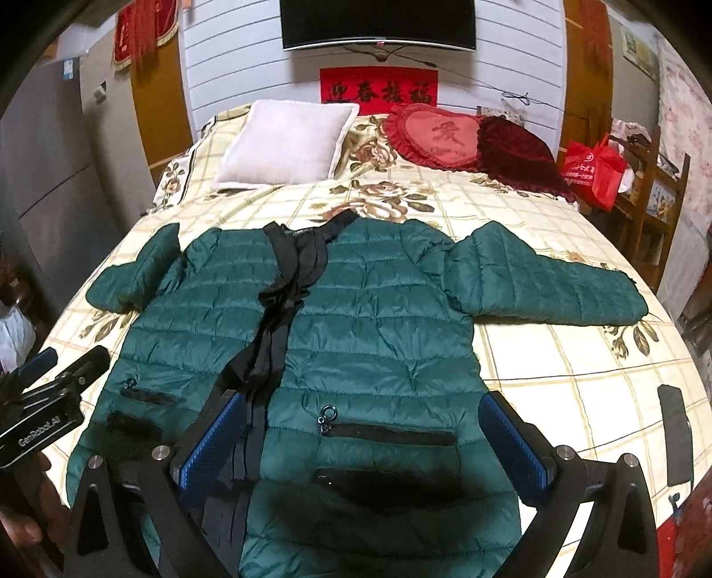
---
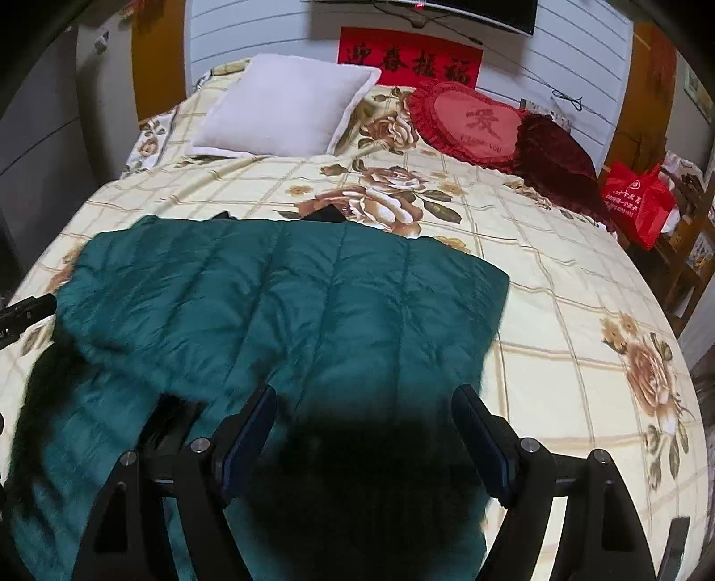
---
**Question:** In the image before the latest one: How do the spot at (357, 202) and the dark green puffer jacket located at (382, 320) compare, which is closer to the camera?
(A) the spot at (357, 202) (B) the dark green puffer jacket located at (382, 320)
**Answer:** (B) the dark green puffer jacket located at (382, 320)

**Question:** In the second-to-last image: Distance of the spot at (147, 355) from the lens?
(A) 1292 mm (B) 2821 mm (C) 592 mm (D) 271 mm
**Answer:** (D) 271 mm

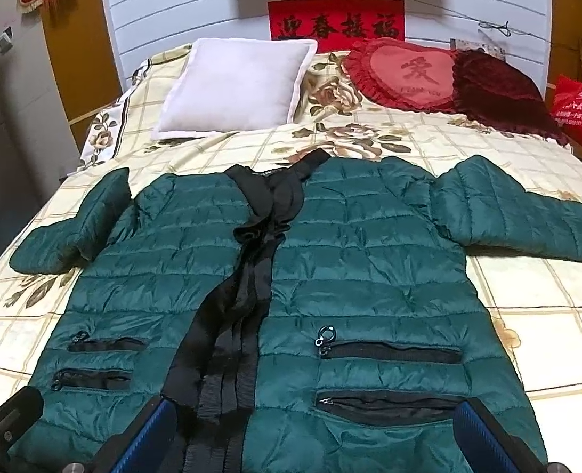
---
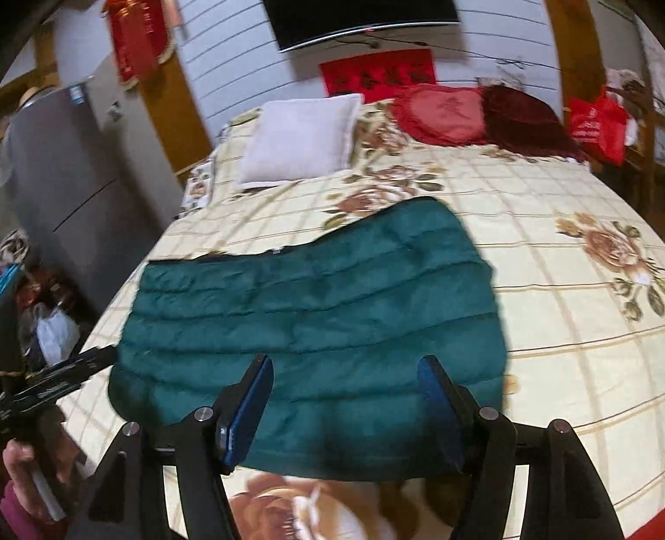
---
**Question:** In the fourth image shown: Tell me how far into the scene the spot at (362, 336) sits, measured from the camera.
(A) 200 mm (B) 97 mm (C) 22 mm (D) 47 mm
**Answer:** (A) 200 mm

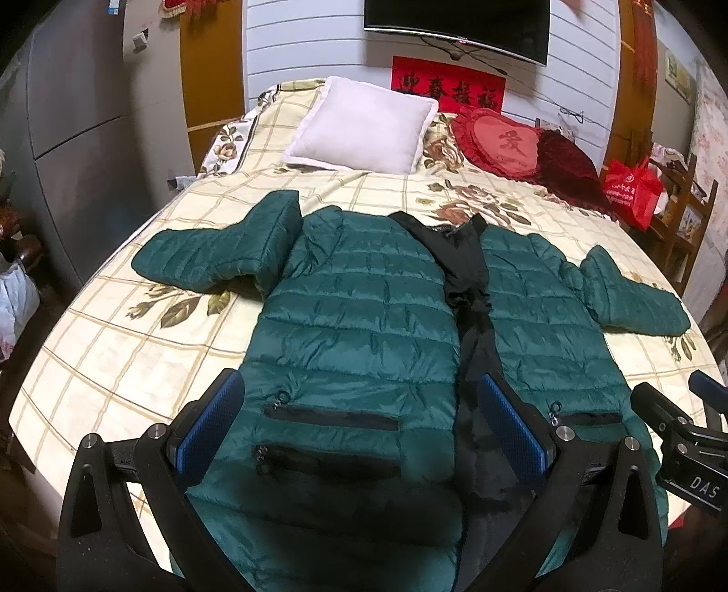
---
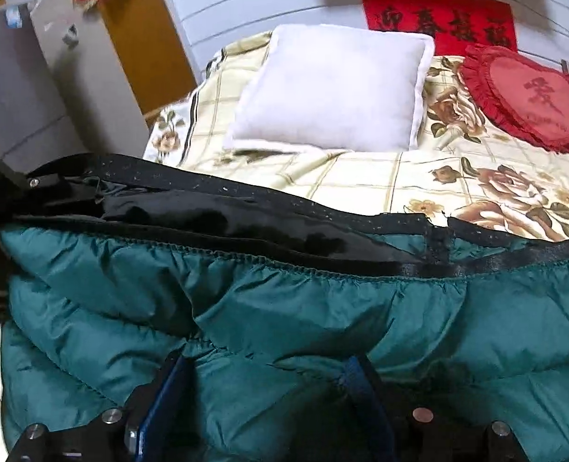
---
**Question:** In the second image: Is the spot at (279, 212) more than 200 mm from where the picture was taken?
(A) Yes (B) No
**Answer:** (A) Yes

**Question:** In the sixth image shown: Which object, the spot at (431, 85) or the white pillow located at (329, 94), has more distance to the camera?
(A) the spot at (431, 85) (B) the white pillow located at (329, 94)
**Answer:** (A) the spot at (431, 85)

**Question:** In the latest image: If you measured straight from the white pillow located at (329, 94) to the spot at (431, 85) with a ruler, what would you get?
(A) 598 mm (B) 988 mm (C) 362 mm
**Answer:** (C) 362 mm

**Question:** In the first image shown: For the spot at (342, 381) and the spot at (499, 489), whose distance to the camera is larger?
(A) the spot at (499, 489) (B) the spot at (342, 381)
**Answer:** (B) the spot at (342, 381)

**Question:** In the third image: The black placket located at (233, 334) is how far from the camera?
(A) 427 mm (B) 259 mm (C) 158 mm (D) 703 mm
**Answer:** (B) 259 mm

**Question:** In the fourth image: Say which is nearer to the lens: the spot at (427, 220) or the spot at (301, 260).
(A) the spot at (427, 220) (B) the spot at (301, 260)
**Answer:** (A) the spot at (427, 220)

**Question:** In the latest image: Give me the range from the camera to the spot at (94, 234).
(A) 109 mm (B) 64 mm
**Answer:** (A) 109 mm

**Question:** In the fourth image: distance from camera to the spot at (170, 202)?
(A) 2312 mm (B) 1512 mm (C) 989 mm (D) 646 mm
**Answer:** (B) 1512 mm

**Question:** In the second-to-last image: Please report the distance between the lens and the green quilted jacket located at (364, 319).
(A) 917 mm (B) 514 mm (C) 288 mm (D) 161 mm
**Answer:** (C) 288 mm

